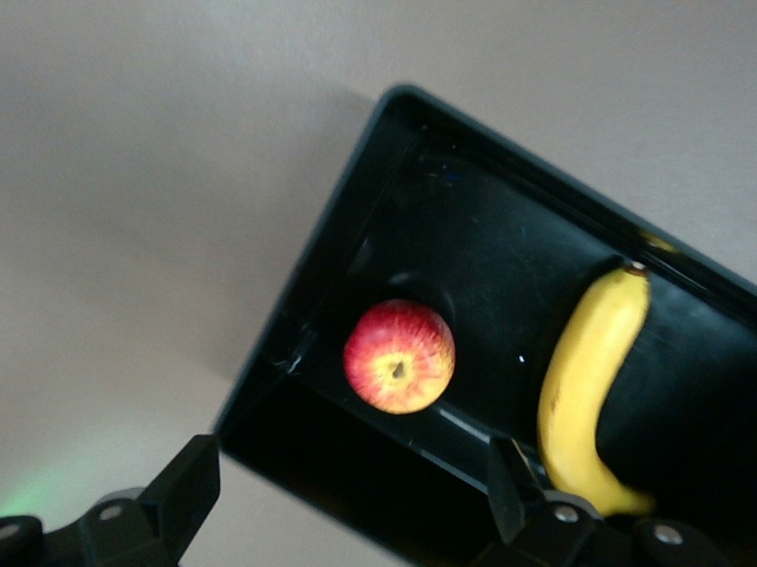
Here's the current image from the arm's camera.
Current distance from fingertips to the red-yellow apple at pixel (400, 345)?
approx. 4.8 inches
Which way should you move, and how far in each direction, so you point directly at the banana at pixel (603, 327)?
5.9 inches to the right, then 1.1 inches up
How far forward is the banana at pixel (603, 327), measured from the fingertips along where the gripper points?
approx. 4.9 inches
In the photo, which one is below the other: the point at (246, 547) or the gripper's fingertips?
the point at (246, 547)
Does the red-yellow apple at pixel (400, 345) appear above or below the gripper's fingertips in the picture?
above
